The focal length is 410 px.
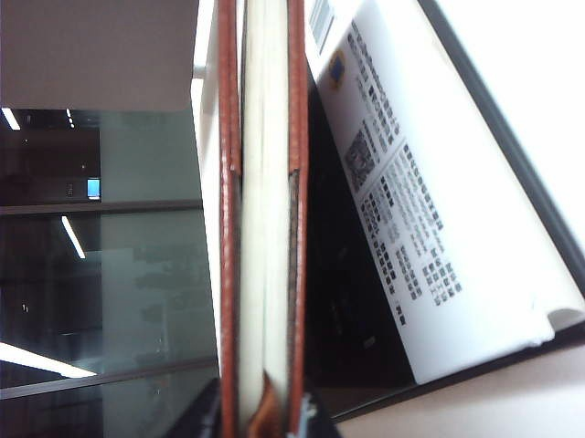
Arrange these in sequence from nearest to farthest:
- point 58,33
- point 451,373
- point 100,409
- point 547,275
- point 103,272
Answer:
point 547,275 < point 451,373 < point 58,33 < point 100,409 < point 103,272

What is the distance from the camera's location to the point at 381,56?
0.135 meters

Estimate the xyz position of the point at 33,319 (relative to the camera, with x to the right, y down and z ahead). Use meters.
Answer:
(-1.718, 0.665, 2.712)

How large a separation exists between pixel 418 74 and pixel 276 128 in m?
0.047

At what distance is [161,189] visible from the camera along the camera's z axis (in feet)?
10.254

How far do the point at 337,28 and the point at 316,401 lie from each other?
136 mm

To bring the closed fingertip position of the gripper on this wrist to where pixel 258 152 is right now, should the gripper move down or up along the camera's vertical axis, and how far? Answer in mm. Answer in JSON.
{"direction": "up", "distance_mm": 53}

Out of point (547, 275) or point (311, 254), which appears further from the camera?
point (311, 254)

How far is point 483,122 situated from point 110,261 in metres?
3.109

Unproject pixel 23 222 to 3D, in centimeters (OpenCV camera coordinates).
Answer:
(-189.3, 3.1, 288.0)

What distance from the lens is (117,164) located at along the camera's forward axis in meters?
3.131

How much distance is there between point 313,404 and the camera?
86 mm

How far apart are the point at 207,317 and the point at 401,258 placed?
9.513 feet

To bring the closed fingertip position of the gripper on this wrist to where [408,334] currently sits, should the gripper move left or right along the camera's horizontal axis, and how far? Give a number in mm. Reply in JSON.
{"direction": "right", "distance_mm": 43}

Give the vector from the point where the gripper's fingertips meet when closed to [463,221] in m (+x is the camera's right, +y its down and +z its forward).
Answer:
(0.050, -0.036, 0.008)

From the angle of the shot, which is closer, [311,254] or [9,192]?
[311,254]

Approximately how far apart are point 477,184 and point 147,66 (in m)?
0.641

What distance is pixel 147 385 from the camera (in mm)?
2667

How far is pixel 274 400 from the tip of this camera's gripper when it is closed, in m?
0.011

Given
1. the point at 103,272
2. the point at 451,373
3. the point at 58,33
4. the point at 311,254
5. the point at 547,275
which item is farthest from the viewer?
the point at 103,272

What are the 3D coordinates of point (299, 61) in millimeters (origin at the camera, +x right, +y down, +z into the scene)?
(0, -38, 101)

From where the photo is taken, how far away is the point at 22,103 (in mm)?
672

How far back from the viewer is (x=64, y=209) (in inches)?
115.09

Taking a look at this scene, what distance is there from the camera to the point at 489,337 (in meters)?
0.098

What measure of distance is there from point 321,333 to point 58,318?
9.977 feet

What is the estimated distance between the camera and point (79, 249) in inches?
113.66

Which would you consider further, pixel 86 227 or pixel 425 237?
pixel 86 227
